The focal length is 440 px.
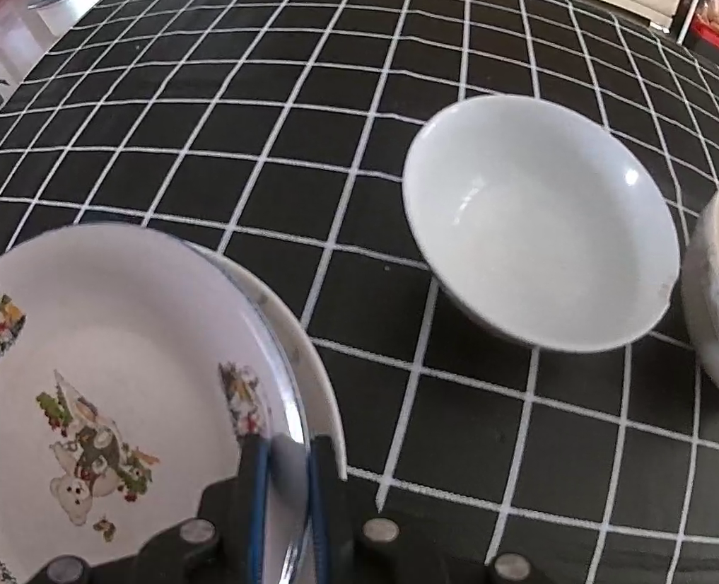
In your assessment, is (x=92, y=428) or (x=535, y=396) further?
(x=535, y=396)

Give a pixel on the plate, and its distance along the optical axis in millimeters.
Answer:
[86, 365], 143 millimeters

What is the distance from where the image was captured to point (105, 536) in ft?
0.393

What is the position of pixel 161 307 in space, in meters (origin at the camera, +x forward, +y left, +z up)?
(0.142, 0.070, -0.005)

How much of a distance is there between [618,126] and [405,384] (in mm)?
235

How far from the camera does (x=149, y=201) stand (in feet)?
0.709

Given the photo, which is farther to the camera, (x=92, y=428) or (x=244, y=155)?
(x=244, y=155)

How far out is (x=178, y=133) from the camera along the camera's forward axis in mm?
239

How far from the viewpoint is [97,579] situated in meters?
0.055

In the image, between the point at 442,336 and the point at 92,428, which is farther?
the point at 442,336

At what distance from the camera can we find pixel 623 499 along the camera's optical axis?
14.8cm

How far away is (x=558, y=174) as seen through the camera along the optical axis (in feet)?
0.585

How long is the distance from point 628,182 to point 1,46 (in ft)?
7.971

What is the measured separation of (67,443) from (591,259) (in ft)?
0.762

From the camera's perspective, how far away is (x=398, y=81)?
254 mm

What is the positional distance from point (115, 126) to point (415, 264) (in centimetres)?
22.1

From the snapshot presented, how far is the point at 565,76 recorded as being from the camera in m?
0.265

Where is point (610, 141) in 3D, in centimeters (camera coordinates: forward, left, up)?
(16.2, -11.4, 6.9)
